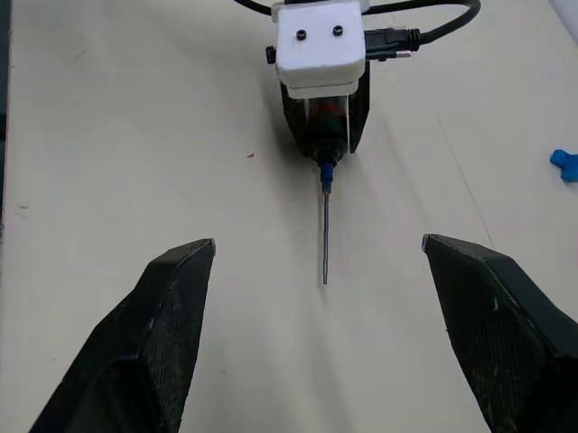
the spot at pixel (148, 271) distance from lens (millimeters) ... 74
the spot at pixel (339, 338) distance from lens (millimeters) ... 246
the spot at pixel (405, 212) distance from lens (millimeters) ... 305
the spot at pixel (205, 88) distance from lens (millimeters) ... 294
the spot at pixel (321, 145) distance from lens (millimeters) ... 265
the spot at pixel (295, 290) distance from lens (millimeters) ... 250
